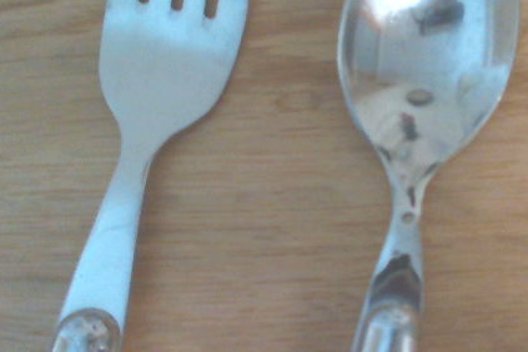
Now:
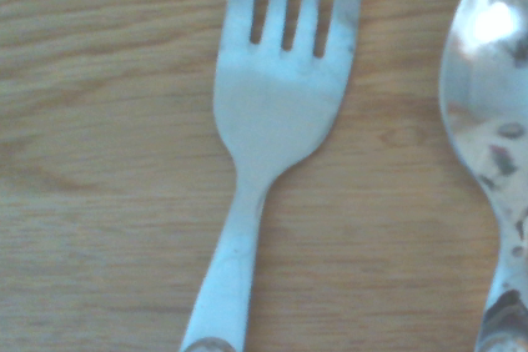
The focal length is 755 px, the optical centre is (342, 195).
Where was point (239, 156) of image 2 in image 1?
[123, 120]
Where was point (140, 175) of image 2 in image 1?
[23, 140]
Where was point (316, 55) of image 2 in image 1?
[207, 16]
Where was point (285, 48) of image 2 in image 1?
[175, 8]
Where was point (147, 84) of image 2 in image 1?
[31, 45]
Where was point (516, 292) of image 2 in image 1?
[406, 259]
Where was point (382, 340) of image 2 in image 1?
[272, 308]
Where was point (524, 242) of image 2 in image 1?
[416, 208]
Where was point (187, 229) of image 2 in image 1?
[72, 195]
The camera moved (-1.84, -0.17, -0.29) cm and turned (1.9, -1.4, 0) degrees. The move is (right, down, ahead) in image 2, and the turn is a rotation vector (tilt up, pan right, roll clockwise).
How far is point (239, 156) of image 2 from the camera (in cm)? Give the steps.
Same point in image 1: (123, 120)
Lens distortion: small
Corrected for the turn = (123, 120) rotated by (-1.9, 1.4, 0) degrees = (143, 146)
Shift in x = 143 − 239 = -96 px
Pixels from centre = 143 − 342 = -199 px
Depth = (focal length × move right − pixels from centre × move ahead) / shift = (755 × (-1.84) − (-199) × (-0.29)) / (-96) = (-1389.2 − 57.71) / (-96) = -1446.91 / (-96) = 15.1 cm
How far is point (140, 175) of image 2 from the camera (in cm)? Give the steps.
Same point in image 1: (23, 140)
Lens distortion: small
Corrected for the turn = (23, 140) rotated by (-1.9, 1.4, 0) degrees = (45, 166)
Shift in x = 45 − 140 = -95 px
Pixels from centre = 45 − 342 = -297 px
Depth = (focal length × move right − pixels from centre × move ahead) / shift = (755 × (-1.84) − (-297) × (-0.29)) / (-95) = (-1389.2 − 86.13) / (-95) = -1475.33 / (-95) = 15.5 cm
